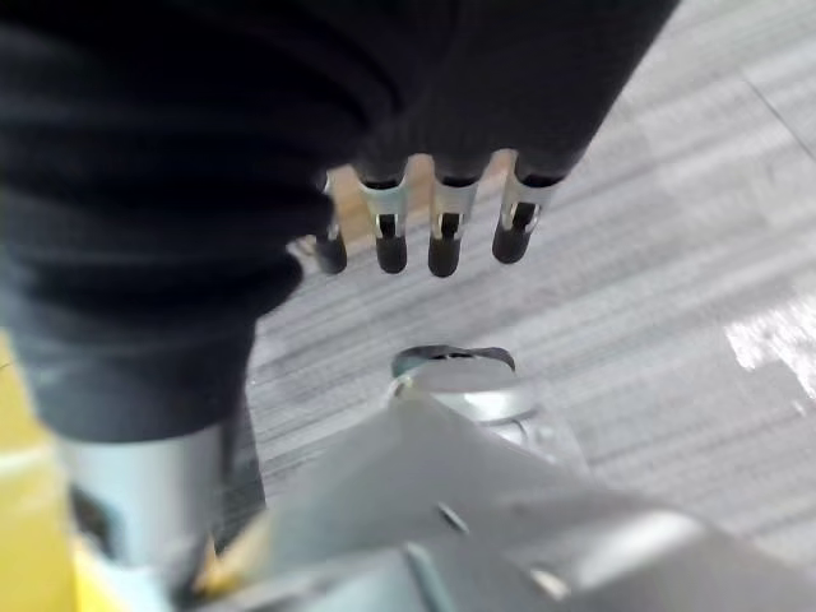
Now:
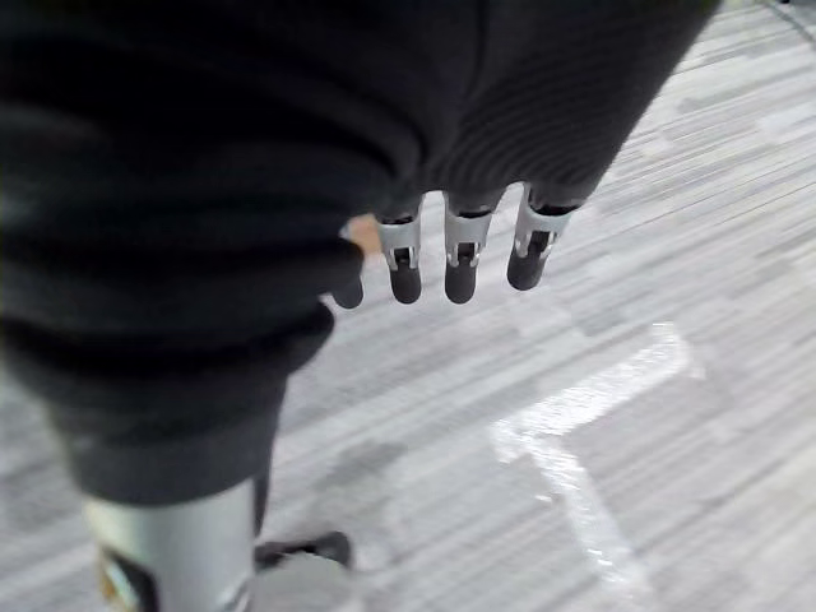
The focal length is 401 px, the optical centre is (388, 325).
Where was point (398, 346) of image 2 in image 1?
[605, 243]
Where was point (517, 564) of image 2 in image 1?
[762, 478]
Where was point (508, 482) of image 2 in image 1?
[751, 391]
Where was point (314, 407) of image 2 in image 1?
[511, 311]
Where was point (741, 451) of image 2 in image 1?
out of view
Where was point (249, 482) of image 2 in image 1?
on the gripper
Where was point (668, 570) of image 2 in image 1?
out of view
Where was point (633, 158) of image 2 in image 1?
out of view
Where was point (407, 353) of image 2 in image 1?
[617, 250]
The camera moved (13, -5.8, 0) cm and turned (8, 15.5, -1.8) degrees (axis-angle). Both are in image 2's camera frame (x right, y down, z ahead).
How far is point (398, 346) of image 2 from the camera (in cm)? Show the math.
Match in image 1: (605, 243)
Lens distortion: small
With the camera's turn undone = (605, 243) rotated by (-8, -15.5, 1.8) degrees = (479, 310)
Parallax in x = 479 - 398 = 81 px
Pixels from centre = 479 - 388 = 91 px
Depth = (focal length * move right - pixels from centre * move ahead) / parallax = (401 * 13 - 91 * 0) / 81 = (5213 - 0) / 81 = 5213 / 81 = 64.4 cm
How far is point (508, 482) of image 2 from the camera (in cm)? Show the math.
Match in image 1: (751, 391)
Lens distortion: small
With the camera's turn undone = (751, 391) rotated by (-8, -15.5, 1.8) degrees = (594, 442)
Parallax in x = 594 - 508 = 86 px
Pixels from centre = 594 - 388 = 206 px
Depth = (focal length * move right - pixels from centre * move ahead) / parallax = (401 * 13 - 206 * 0) / 86 = (5213 - 0) / 86 = 5213 / 86 = 60.6 cm
